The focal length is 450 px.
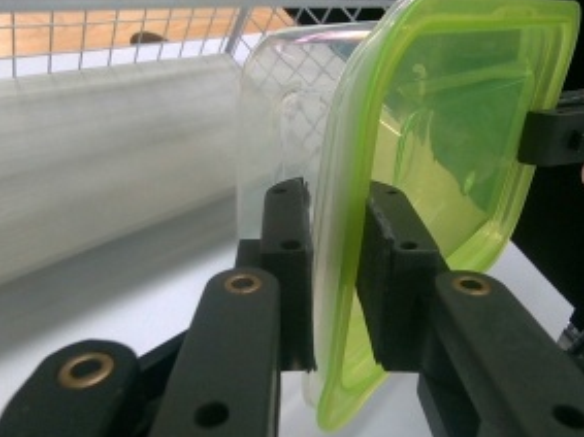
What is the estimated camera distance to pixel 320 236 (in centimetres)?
10.2

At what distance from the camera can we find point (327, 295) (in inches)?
4.10

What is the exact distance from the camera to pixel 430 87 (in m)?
0.162

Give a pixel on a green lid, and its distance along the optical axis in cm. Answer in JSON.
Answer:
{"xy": [440, 137], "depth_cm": 17.7}

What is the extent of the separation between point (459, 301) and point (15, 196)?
309 millimetres

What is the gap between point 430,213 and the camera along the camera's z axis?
19.0 centimetres

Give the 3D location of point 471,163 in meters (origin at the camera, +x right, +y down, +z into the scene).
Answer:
(0.078, -0.024, 0.193)

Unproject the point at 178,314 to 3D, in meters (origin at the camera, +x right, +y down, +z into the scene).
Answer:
(-0.080, 0.068, 0.317)

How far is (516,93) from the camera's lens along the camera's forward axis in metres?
0.184

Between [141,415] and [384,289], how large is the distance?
0.046m

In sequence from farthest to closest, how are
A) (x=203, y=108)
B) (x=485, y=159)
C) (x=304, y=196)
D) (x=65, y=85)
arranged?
(x=203, y=108) → (x=65, y=85) → (x=485, y=159) → (x=304, y=196)

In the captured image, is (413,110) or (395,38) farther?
(413,110)

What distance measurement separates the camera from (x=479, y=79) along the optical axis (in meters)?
0.171

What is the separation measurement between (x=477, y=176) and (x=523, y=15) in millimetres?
67

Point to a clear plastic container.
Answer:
[287, 114]

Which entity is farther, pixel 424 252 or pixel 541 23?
pixel 541 23

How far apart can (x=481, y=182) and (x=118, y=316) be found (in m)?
0.237

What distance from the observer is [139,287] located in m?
0.315

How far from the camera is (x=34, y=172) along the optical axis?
1.027 ft
